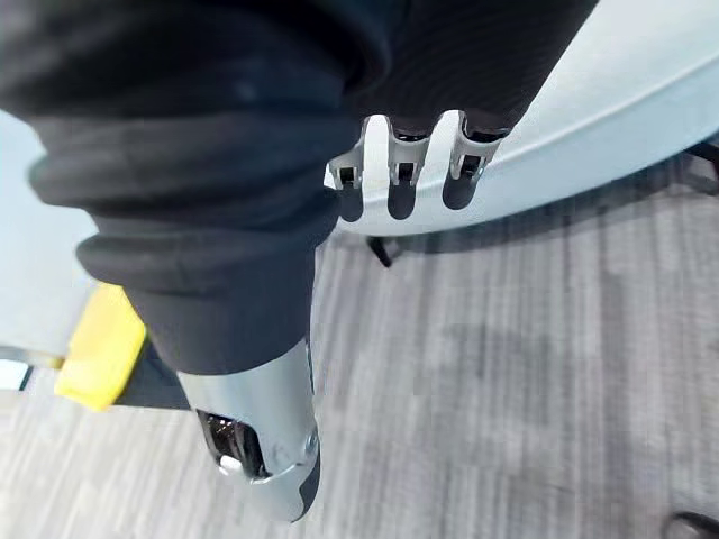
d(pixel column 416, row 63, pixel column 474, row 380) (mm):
647
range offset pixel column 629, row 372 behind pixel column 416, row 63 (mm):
441
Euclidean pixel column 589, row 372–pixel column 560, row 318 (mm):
97
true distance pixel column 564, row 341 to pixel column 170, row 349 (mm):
647
